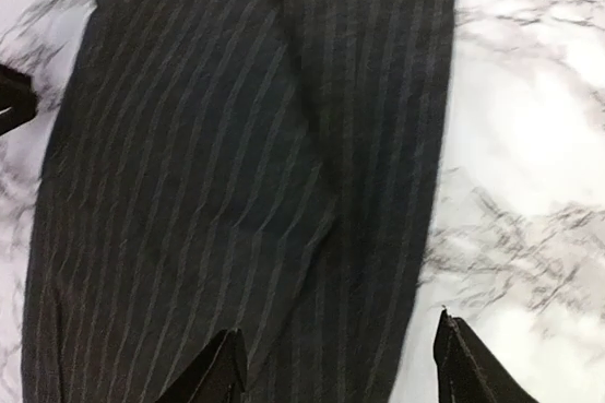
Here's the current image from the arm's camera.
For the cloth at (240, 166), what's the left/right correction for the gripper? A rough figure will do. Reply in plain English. Looks like 43mm left.
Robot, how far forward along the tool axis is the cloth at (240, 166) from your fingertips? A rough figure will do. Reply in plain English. I'd say 99mm.
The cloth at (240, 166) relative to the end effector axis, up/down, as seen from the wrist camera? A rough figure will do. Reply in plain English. That's 5mm up, gripper frame.
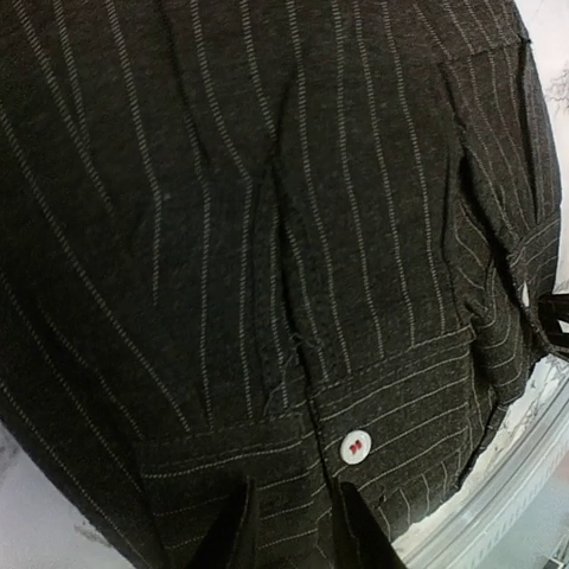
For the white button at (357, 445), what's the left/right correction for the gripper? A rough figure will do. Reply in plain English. Looks like 19mm right.
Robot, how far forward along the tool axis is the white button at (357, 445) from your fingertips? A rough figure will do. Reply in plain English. I'd say 25mm.
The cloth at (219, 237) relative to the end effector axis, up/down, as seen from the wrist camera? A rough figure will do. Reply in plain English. That's 62mm up, gripper frame.
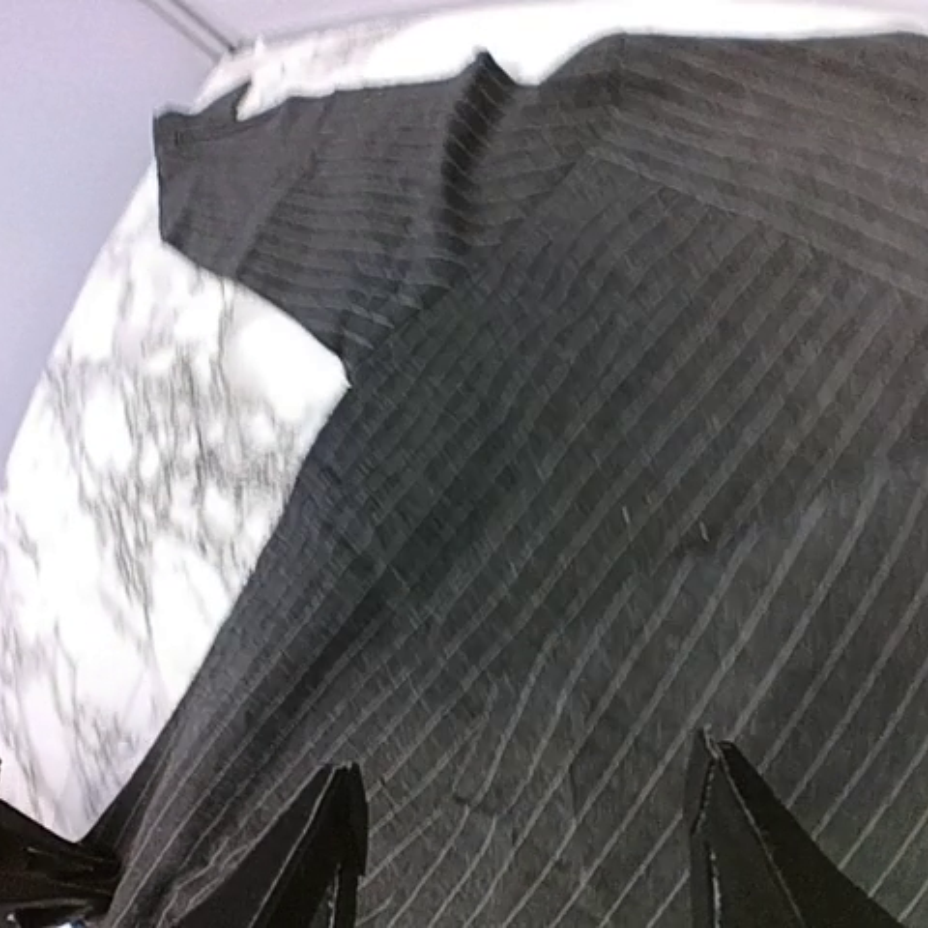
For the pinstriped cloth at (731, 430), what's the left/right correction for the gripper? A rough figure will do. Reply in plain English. Looks like 68mm right.
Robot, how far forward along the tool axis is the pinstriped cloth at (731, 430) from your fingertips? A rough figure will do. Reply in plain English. I'd say 115mm.
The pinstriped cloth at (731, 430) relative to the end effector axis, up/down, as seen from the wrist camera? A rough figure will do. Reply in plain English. That's 11mm up, gripper frame.
